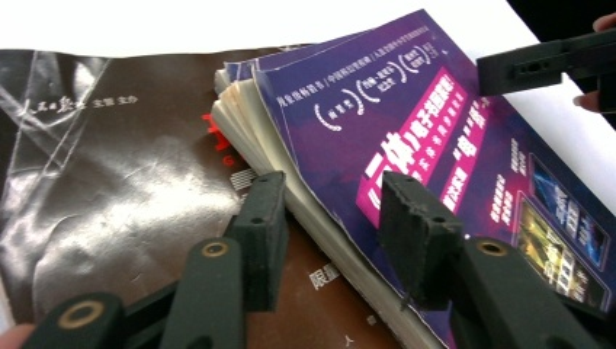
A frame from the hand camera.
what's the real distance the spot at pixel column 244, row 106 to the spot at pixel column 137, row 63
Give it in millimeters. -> 47 mm
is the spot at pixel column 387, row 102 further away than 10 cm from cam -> Yes
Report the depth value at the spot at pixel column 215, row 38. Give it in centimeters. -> 15.0 cm
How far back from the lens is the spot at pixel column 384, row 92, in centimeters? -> 15.2 cm
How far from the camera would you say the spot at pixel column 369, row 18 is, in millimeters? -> 217 mm
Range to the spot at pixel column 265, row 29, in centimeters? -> 16.7 cm
